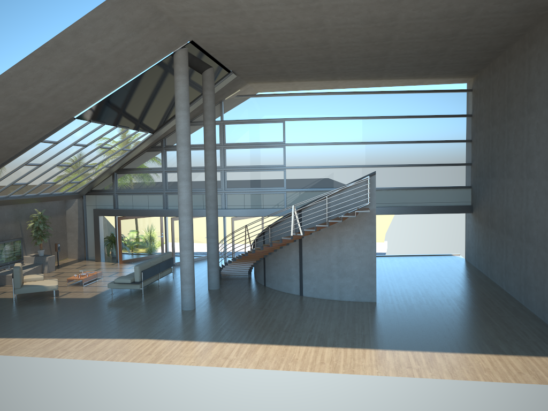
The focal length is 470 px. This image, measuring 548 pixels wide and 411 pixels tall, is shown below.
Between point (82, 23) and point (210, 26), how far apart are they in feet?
10.2

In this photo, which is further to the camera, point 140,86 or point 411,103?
point 411,103

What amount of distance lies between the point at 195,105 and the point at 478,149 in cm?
1039

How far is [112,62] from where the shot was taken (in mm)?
11163

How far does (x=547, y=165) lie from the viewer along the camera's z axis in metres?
11.0

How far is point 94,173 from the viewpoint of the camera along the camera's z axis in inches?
735

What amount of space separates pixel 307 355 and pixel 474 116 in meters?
12.5

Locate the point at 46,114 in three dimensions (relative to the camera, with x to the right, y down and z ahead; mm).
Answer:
(-5721, -2284, 11951)

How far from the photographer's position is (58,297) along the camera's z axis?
14.4 metres

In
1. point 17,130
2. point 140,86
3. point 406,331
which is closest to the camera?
point 406,331

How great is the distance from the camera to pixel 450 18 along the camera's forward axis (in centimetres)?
1101

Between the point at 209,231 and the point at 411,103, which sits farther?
the point at 411,103

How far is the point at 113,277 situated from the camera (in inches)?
676

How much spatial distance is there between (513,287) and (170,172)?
13.0m

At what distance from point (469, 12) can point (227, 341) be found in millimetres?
9035

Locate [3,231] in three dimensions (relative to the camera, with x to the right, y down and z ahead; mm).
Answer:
(-9986, 978, 17518)

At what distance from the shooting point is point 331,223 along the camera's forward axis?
40.7 feet

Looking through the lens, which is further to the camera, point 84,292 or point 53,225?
point 53,225

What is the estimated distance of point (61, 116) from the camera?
41.0ft

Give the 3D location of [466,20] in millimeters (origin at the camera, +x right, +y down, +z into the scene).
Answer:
(4515, -4339, 11106)

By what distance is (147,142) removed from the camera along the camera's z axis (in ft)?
59.8

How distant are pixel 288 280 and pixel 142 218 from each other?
8914mm

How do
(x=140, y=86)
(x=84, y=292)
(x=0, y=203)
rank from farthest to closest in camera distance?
(x=0, y=203) > (x=84, y=292) > (x=140, y=86)
